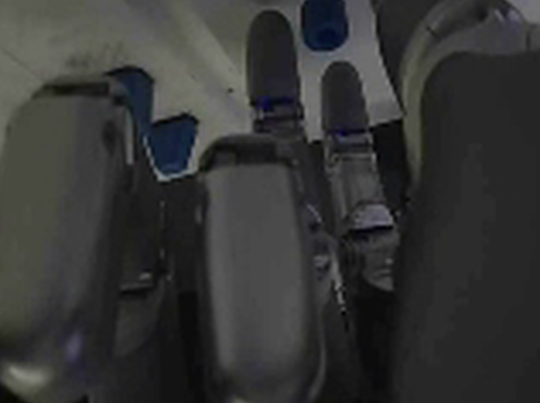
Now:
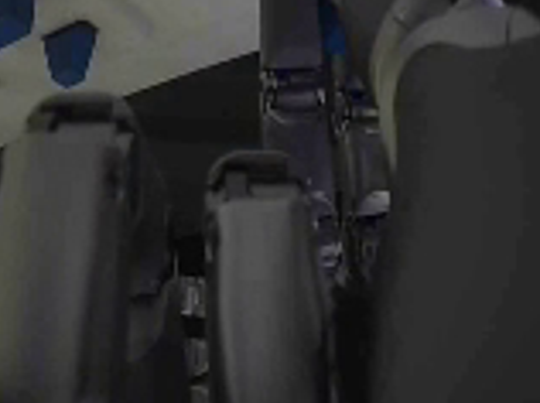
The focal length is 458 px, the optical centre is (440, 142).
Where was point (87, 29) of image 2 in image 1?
[190, 121]
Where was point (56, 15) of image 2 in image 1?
[164, 109]
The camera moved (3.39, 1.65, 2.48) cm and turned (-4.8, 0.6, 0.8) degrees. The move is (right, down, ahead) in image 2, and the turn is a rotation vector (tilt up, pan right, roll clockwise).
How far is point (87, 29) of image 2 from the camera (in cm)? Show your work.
Match in image 1: (190, 121)
Lens distortion: too large to triangulate
Depth by eye ≈ 14.6 cm
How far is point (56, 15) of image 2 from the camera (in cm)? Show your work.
Match in image 1: (164, 109)
Lens distortion: too large to triangulate
Depth by eye ≈ 13.5 cm
